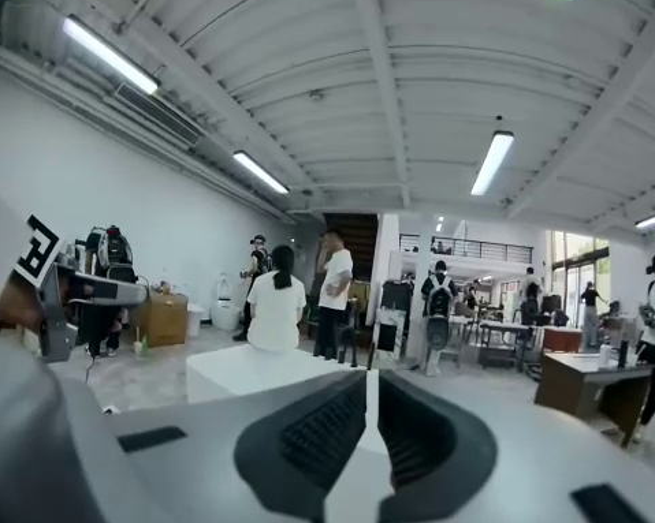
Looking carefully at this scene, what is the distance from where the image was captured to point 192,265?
337.2 centimetres

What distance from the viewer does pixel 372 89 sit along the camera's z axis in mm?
1495

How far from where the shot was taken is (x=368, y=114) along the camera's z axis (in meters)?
1.81

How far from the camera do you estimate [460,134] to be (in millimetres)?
1659

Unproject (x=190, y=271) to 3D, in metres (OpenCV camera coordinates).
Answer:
(-2.336, 0.149, 3.355)

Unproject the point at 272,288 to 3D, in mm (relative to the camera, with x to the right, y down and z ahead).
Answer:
(-387, 189, 1465)

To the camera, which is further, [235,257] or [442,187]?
[235,257]

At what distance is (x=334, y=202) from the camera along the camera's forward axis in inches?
156.69

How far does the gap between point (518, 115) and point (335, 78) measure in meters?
1.67

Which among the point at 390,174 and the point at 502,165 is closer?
the point at 502,165

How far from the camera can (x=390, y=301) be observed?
11.325 feet

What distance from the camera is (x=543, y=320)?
2545mm

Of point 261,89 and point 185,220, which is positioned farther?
point 185,220

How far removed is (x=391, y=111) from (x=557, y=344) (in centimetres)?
402.4

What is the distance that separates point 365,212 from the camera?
3.75 metres

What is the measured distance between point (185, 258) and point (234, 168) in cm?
167.1

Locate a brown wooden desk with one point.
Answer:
(590, 387)

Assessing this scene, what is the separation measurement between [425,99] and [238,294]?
167.03 inches
